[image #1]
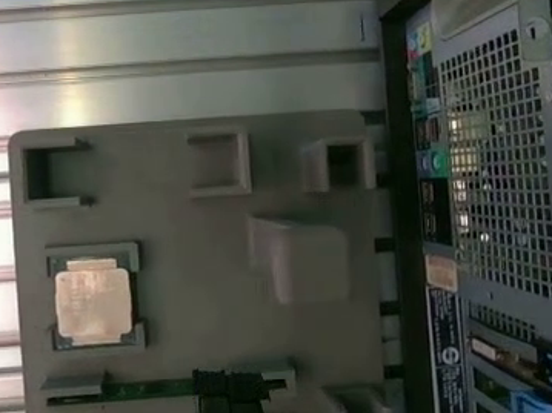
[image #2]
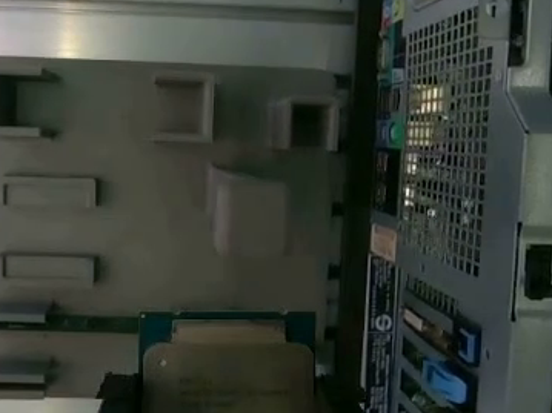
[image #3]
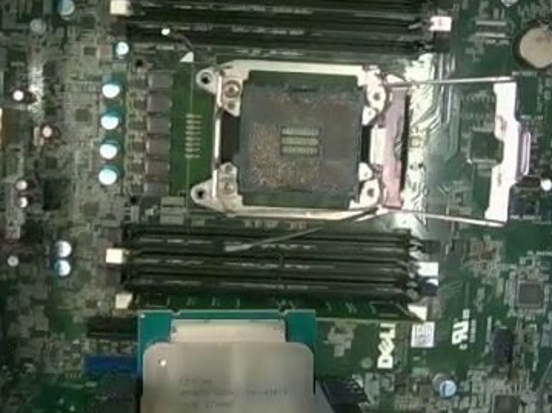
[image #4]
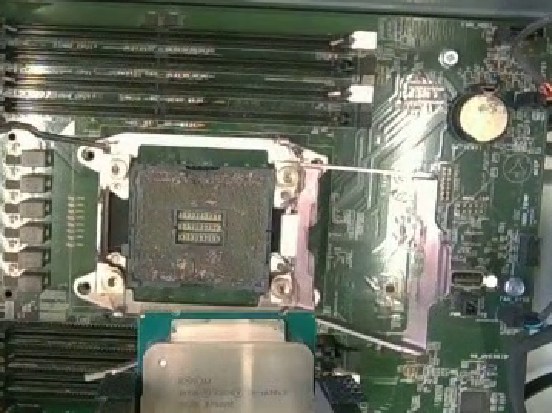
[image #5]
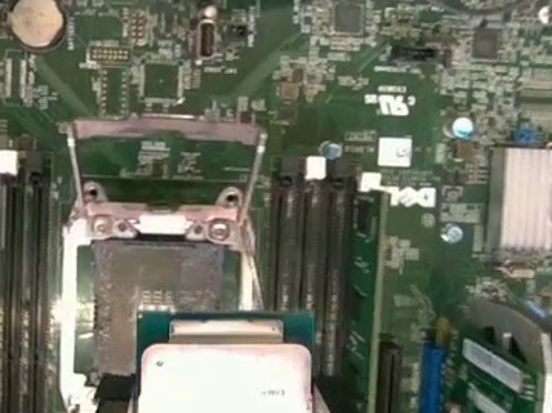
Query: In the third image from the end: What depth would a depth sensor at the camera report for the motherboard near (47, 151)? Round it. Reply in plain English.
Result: The depth of the motherboard near (47, 151) is 28cm.
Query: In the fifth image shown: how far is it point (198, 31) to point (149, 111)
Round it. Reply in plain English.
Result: The vector from point (198, 31) to point (149, 111) has a length of 4cm.
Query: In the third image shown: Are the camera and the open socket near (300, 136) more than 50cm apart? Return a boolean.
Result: false
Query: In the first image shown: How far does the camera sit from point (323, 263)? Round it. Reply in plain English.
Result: In camera coordinates, point (323, 263) has a depth of 24cm.
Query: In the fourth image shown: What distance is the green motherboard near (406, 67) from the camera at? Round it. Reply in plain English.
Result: The green motherboard near (406, 67) appears at a camera distance of 26cm.
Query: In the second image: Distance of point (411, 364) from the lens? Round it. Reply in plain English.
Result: The distance from the camera to point (411, 364) comes out to 36cm.
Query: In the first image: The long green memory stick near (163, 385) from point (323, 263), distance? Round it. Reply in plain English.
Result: The real-world distance between the long green memory stick near (163, 385) and point (323, 263) is approximately 17cm.
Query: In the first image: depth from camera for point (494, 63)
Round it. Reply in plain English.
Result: Point (494, 63) is at a depth of 28cm.
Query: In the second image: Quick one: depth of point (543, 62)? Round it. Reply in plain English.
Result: The distance from the camera to point (543, 62) is 24cm.
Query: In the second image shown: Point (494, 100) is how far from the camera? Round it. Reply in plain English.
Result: Relative to the camera, point (494, 100) sits at a depth of 24cm.
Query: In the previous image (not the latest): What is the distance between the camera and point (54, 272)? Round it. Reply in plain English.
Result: Point (54, 272) appears at a camera distance of 25cm.
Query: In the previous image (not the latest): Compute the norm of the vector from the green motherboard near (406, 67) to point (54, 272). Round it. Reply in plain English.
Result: Point (54, 272) lies at a distance from the green motherboard near (406, 67) of about 17cm.
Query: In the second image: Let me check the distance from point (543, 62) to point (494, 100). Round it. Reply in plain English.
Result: Point (543, 62) and point (494, 100) are 2cm apart.
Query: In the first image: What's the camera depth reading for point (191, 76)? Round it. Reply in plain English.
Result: In camera coordinates, point (191, 76) has a depth of 37cm.
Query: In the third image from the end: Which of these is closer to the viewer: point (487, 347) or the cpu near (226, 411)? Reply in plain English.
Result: Of point (487, 347) and the cpu near (226, 411), the camera is closer to the cpu near (226, 411).
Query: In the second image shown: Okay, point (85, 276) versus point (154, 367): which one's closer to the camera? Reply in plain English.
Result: Of point (85, 276) and point (154, 367), the shallower in depth is point (154, 367).
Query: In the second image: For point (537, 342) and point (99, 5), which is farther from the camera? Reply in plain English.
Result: Of point (537, 342) and point (99, 5), the one with the larger depth is point (99, 5).
